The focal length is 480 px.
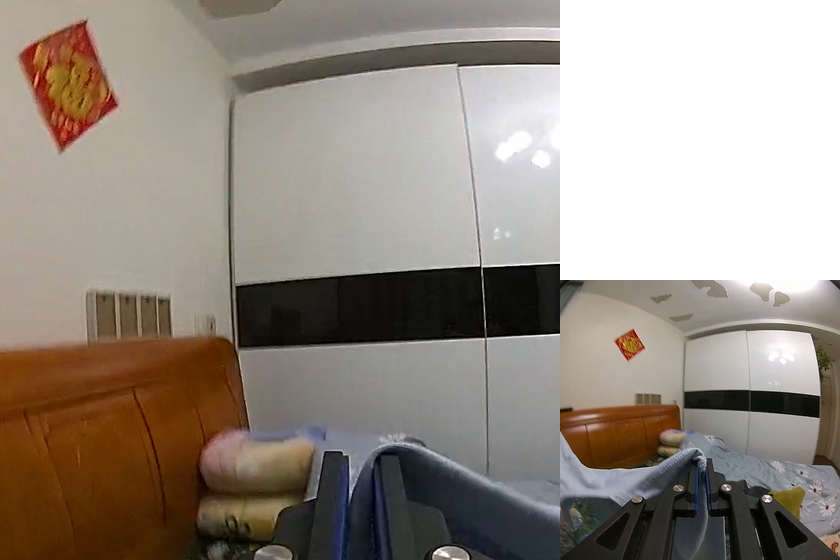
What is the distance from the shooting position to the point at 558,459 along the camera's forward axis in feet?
5.280

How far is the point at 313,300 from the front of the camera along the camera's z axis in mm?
2067

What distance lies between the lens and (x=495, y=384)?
1.751 metres

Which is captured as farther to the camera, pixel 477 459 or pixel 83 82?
pixel 477 459

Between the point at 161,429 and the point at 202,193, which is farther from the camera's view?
the point at 202,193

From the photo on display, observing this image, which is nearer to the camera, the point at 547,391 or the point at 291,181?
the point at 547,391

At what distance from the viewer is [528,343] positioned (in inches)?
68.22

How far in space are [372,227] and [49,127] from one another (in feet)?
4.458

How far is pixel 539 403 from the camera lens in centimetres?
167.6

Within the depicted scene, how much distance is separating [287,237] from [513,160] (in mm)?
1063

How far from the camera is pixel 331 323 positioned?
202.6 centimetres

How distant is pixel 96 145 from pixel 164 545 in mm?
1183

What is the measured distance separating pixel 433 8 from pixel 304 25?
610 mm

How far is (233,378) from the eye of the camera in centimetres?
174.0

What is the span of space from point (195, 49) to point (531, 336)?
1.955 m

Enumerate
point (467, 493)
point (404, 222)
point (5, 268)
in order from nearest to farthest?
point (467, 493) < point (5, 268) < point (404, 222)

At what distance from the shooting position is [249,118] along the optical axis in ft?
7.605

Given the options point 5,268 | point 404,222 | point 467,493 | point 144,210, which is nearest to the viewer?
point 467,493

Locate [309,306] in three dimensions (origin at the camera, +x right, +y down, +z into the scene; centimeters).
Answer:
(12.6, 11.3, 207.2)

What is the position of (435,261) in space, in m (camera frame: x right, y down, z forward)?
(0.643, -0.086, 1.914)

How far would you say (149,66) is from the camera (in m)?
1.685

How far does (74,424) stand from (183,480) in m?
0.444

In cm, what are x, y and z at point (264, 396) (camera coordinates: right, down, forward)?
(-7.3, 51.7, 208.1)
